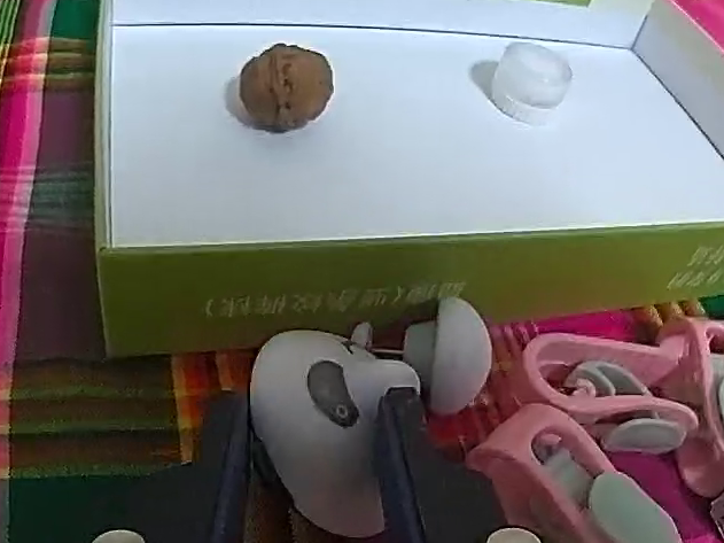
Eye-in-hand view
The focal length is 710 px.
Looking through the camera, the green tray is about 6.2 in away.
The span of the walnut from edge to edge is 1.2 in.
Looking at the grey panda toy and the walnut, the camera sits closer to the grey panda toy.
